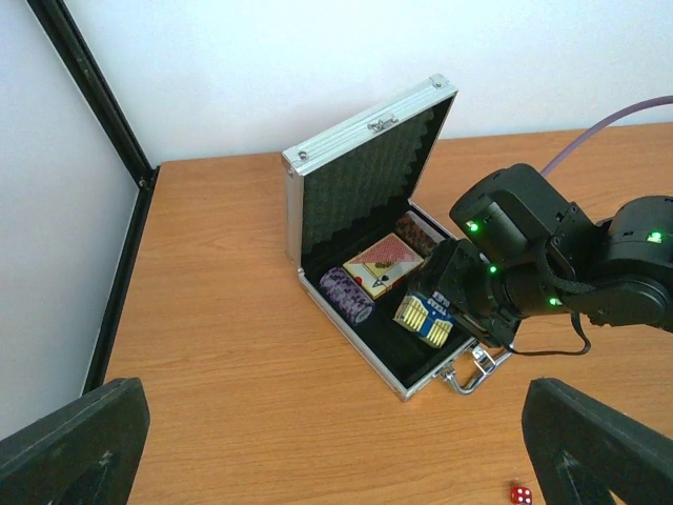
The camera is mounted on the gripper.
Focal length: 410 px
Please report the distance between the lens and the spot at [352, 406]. Looks like 47.0 cm.
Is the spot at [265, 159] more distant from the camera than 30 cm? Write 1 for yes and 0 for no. 1
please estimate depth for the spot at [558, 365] About 48.9 cm from the camera.
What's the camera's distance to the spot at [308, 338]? Depth: 52.3 cm.
